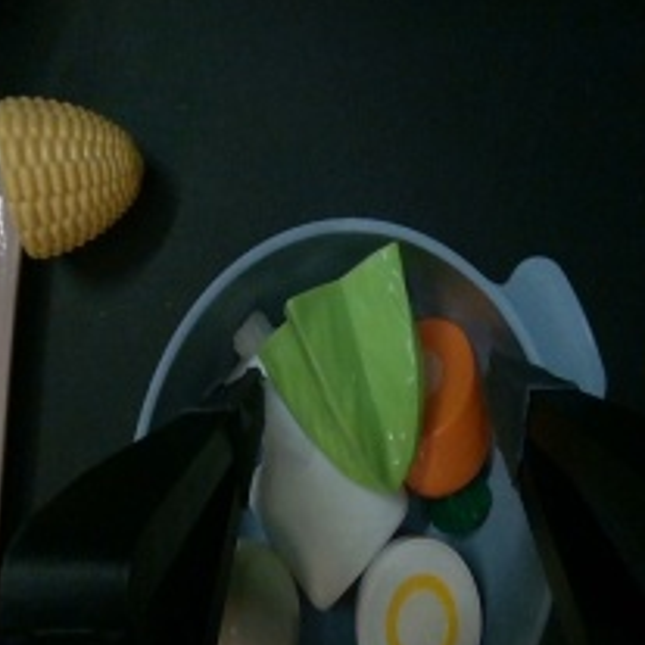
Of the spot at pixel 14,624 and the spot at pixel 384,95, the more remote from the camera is the spot at pixel 384,95.
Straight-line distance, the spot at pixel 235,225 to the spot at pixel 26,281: 74 millimetres.
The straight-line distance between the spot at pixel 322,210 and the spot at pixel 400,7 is 62 millimetres.
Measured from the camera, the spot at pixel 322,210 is 173 millimetres away.
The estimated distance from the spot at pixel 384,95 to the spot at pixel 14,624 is 153 millimetres.
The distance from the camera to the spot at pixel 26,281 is 175 millimetres.
